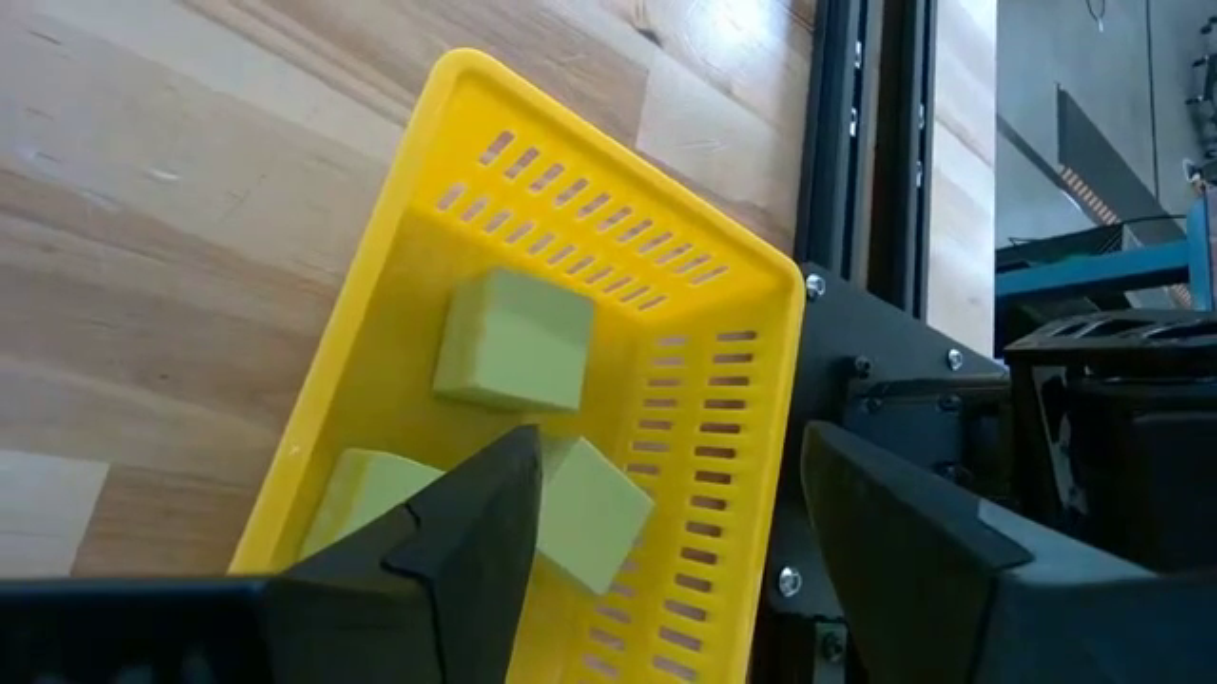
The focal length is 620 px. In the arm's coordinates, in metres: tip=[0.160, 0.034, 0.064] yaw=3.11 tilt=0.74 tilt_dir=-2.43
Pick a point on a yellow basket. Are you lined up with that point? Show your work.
Yellow basket: pixel (569, 247)
Where the gripper would land if lowered straight down: (488, 435)
Error right in the image ≈ 0.012 m
Error up in the image ≈ 0.052 m
Image right, in the arm's axes = (cos(yaw), sin(yaw)) = (cos(3.11), sin(3.11)) = (-1.000, 0.032)
Image up, in the arm's axes = (-sin(yaw), cos(yaw)) = (-0.032, -1.000)
Move = error right × image right + error up × image up = 0.012 × (-1.000, 0.032) + 0.052 × (-0.032, -1.000) = (-0.014, -0.052) m
New position = tip + move = (0.160, 0.034) + (-0.014, -0.052) = (0.146, -0.018) m
Distance to move = √((-0.014)² + (-0.052)²) = 0.054 m
Lined up (within 0.02 m)? 0.054 ≥ 0.02, so no
